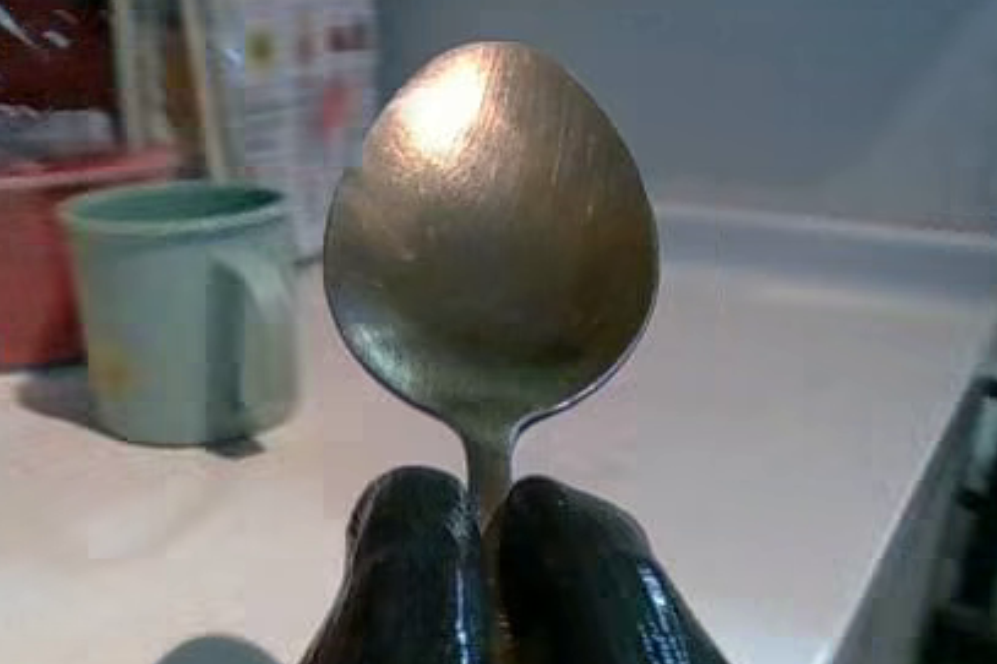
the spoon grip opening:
42 mm
